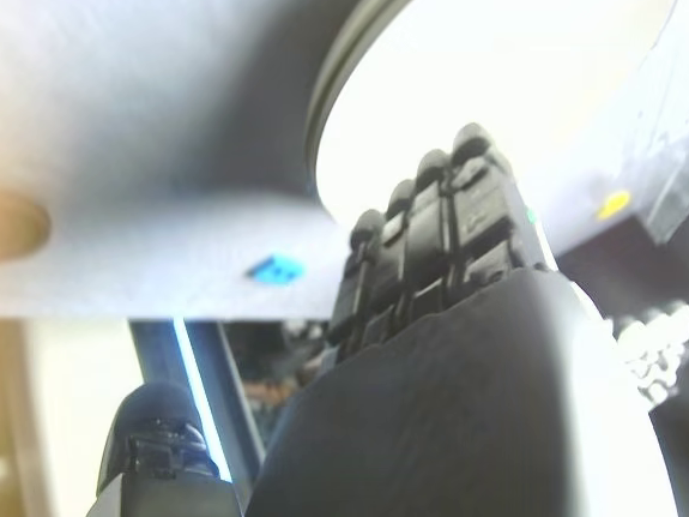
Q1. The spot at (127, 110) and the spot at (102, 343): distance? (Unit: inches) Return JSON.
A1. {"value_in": 17.5}

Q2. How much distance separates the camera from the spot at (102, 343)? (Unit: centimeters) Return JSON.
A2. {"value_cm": 50.8}

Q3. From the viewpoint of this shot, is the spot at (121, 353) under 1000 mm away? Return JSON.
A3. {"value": true}

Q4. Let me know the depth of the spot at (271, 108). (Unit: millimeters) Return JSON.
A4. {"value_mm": 185}

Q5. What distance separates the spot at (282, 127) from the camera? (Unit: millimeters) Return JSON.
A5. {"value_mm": 197}

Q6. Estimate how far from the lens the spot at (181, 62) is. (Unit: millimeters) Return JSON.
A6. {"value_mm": 151}

